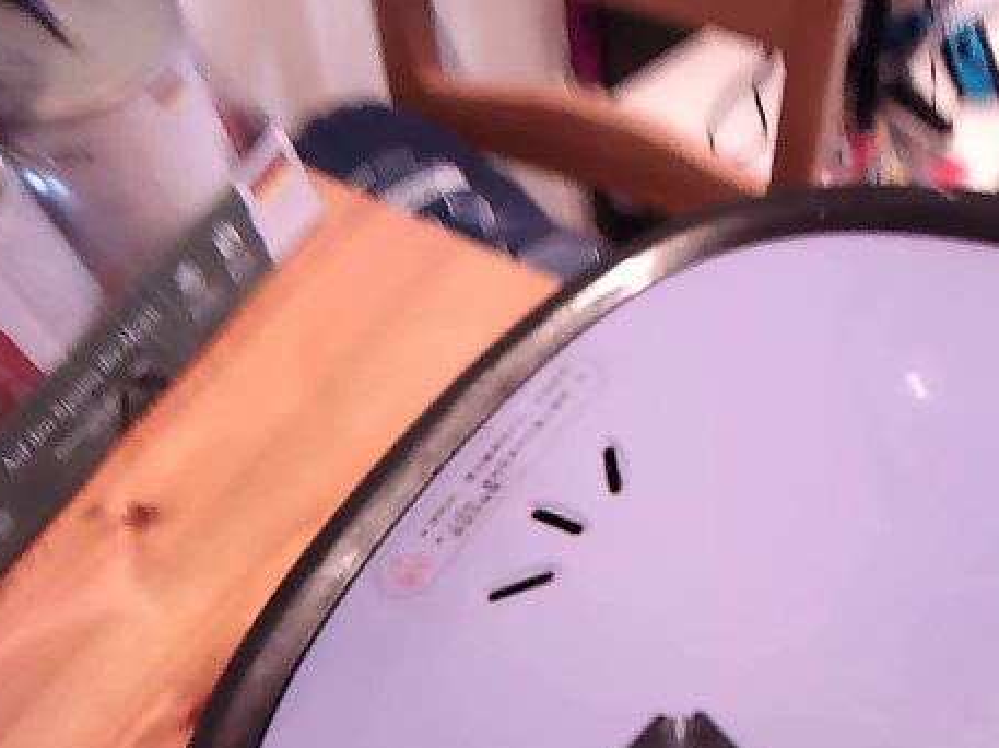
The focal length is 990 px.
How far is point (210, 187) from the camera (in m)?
0.440
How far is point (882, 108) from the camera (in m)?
1.004
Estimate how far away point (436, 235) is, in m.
0.508
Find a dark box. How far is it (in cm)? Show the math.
Position in the image: (97, 377)
Opposite edges: (51, 375), (120, 436)
Apparent size = sqrt((120 - 51)**2 + (436 - 375)**2) = 92 px
Actual size ~ 4.1 cm
Depth = focal length * actual size / apparent size = 990 * 4.1 / 92 = 44.1 cm
